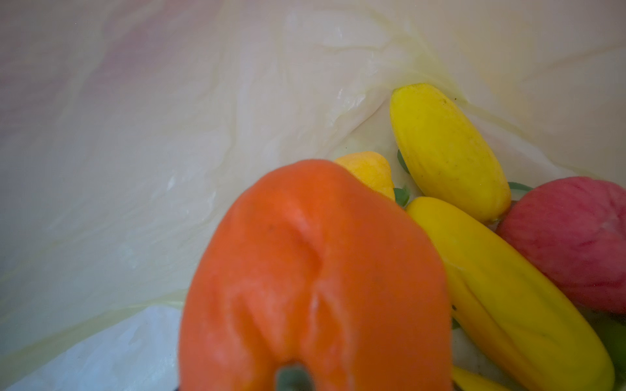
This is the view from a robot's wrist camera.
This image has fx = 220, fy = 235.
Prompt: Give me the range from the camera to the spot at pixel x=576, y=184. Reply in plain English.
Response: The distance from the camera to the spot at pixel x=576, y=184 is 4.7 inches.

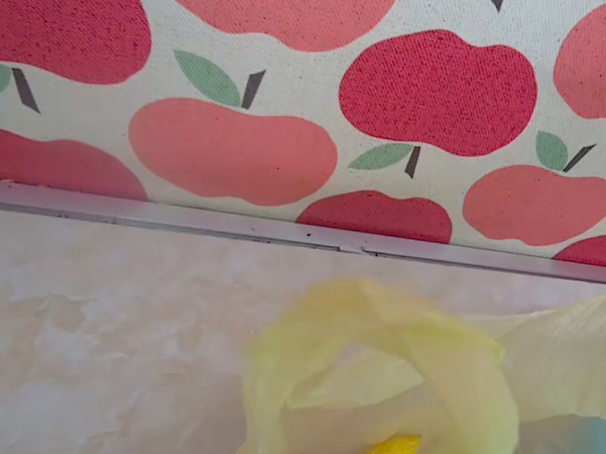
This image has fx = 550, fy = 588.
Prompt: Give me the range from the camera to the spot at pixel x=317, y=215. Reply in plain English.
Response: The distance from the camera to the spot at pixel x=317, y=215 is 24.4 inches.

